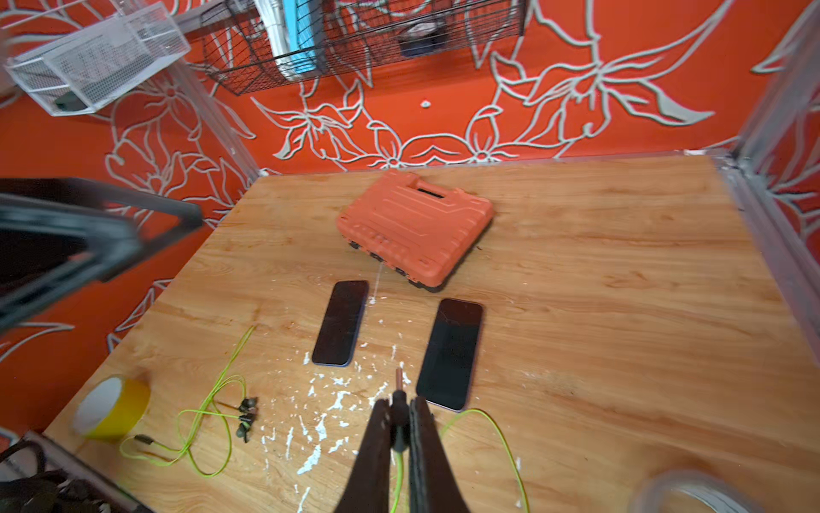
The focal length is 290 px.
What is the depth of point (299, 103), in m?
0.727
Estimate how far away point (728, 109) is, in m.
0.498
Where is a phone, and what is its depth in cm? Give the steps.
Location: (445, 375)
Opposite edges: (426, 349), (474, 358)
Size in the image = √((474 - 426)² + (358 - 349)²) = 49 px
Real size ≈ 6.9 cm
Depth = focal length · real size / size in the image = 290 · 6.9 / 49 = 40.8 cm
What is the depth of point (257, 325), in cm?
54.9
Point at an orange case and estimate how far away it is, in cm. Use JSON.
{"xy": [417, 223], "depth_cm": 52.0}
